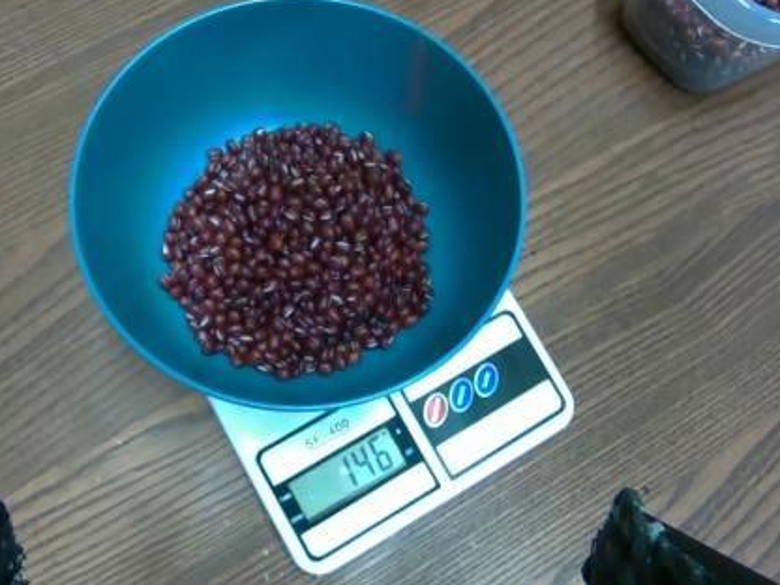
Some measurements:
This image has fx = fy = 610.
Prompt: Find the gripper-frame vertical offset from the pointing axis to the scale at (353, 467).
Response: 4.4 inches down

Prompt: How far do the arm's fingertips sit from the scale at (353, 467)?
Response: 7.4 inches

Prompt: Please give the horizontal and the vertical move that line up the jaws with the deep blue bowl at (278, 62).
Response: 0.6 inches left, 2.2 inches up

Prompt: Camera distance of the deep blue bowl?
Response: 10.7 inches

